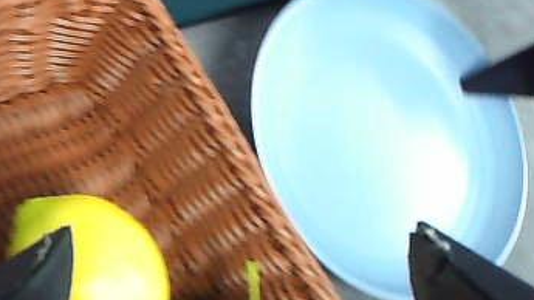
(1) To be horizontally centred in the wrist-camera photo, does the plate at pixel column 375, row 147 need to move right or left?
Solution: left
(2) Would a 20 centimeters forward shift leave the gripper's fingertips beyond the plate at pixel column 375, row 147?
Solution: no
